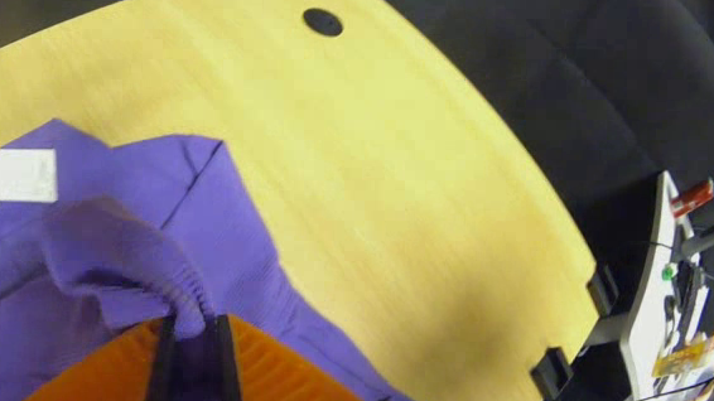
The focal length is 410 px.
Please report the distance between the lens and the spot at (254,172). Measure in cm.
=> 36.5 centimeters.
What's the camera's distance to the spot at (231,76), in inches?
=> Maybe 15.4 inches.
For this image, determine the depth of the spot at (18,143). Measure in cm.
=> It's roughly 25.6 centimeters from the lens.
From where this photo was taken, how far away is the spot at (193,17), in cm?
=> The spot at (193,17) sits about 39.8 centimeters away.
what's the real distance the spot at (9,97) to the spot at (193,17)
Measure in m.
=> Looks like 0.240 meters.
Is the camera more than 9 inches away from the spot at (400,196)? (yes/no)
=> yes
